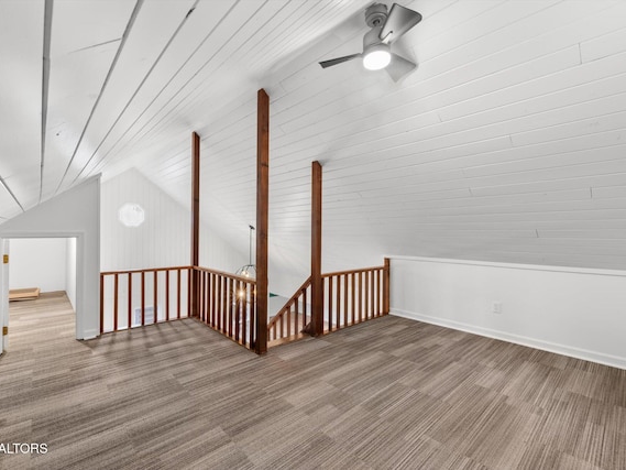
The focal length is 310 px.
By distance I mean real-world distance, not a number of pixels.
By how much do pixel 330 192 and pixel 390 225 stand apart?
0.88 meters

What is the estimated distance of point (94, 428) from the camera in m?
1.98

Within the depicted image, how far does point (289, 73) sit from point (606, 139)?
2404mm

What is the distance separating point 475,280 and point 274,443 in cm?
319

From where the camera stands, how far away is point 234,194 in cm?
526

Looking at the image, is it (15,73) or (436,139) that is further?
(436,139)

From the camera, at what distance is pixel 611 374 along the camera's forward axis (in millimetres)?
2991

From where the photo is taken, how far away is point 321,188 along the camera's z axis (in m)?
4.04

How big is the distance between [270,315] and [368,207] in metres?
4.37

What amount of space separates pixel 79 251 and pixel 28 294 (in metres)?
3.90

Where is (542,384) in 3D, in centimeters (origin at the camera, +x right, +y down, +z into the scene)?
(197, 128, 277)

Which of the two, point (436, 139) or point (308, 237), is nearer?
point (436, 139)

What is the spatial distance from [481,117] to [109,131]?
2.48m

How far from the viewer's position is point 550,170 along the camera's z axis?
101 inches

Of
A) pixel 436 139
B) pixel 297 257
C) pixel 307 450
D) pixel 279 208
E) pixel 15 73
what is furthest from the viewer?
pixel 297 257

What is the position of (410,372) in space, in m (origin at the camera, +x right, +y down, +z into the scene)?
(0.88, 1.25, 2.87)

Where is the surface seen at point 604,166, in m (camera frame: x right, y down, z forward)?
(2.12, -0.50, 2.37)

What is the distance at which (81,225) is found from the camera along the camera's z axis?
3.51 metres

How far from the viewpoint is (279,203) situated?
16.0 ft

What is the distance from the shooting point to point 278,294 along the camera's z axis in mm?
7242

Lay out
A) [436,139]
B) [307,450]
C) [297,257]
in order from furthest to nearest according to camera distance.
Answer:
1. [297,257]
2. [436,139]
3. [307,450]

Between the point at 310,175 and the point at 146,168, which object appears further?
the point at 146,168

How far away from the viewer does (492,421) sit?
2224 mm
